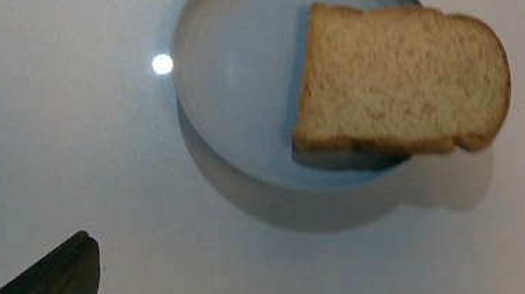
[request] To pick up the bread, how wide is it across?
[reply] About 13.9 cm
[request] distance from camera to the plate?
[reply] About 40.1 cm
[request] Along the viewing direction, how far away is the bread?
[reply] About 37.4 cm
